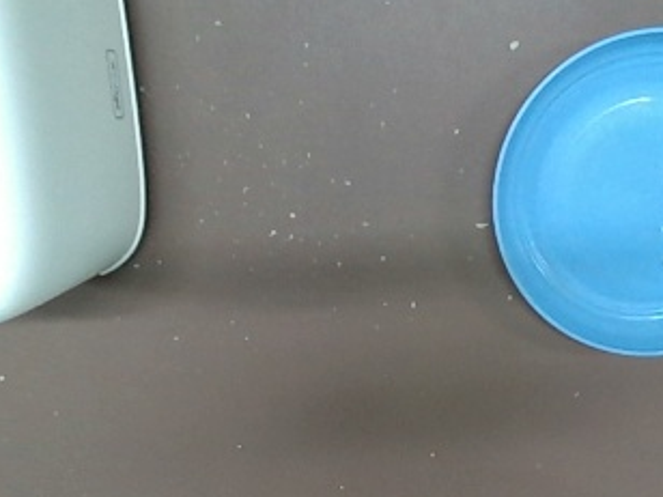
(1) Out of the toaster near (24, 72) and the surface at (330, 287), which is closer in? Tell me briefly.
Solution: The toaster near (24, 72), it seems.
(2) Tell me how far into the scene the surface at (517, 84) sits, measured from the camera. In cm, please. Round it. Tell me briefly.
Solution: Somewhere near 51 cm.
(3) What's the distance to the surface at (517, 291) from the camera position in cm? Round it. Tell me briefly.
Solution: Approximately 53 cm.
